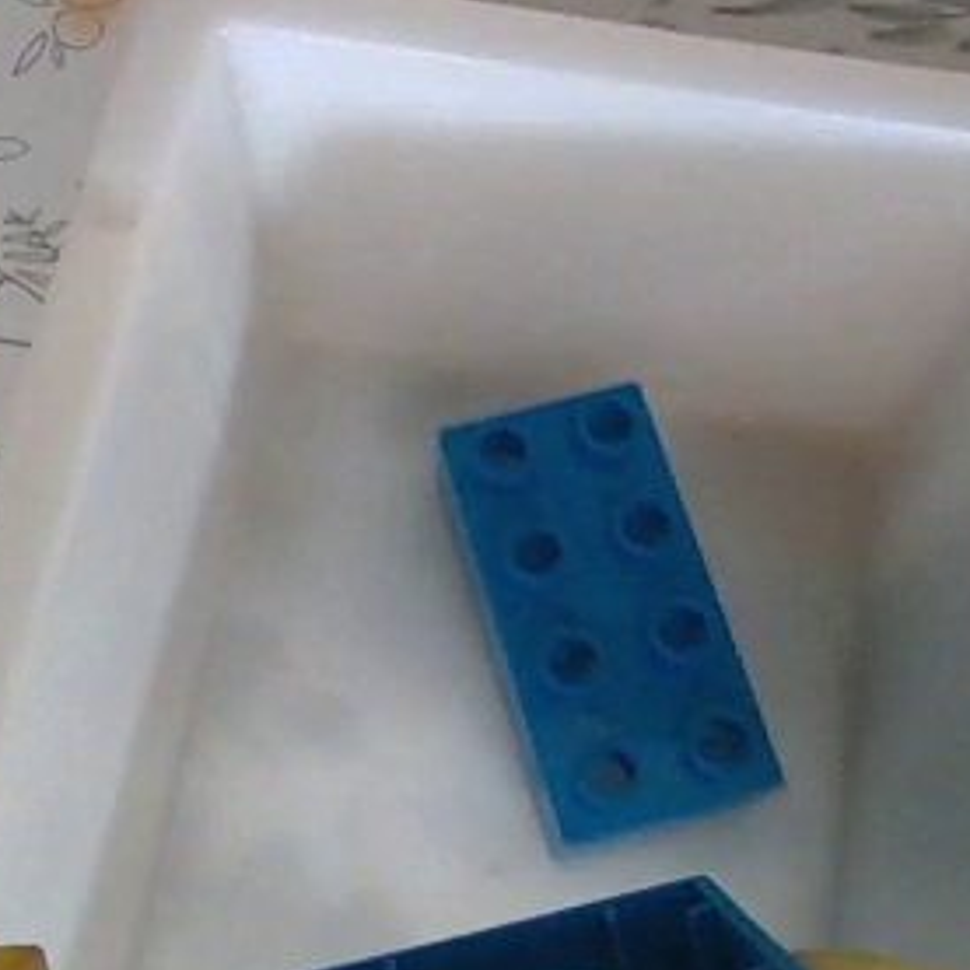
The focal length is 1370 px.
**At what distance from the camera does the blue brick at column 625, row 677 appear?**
188mm

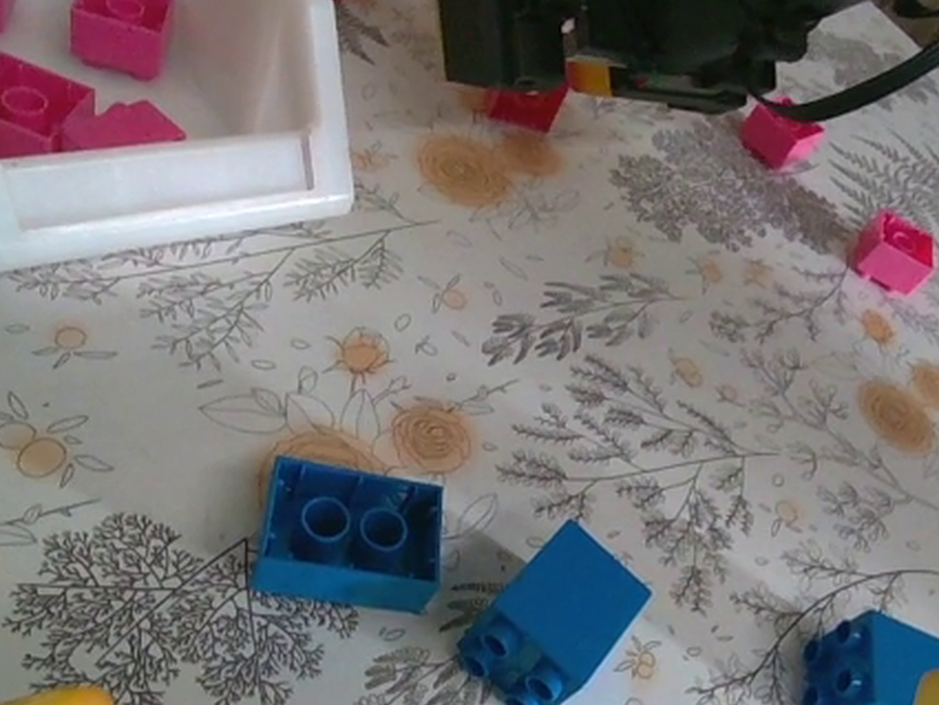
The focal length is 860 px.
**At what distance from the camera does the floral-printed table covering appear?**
348mm

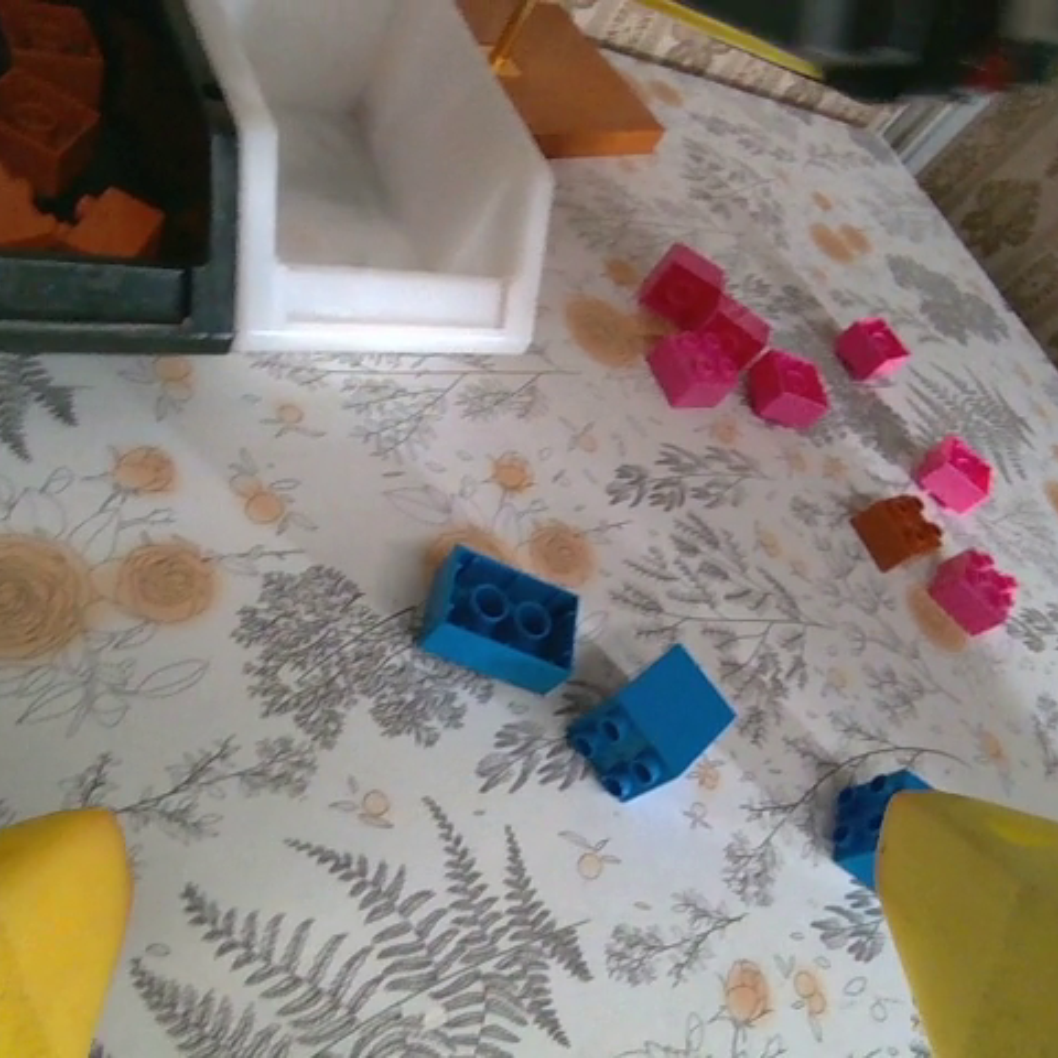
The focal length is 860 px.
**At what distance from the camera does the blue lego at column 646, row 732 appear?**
269mm

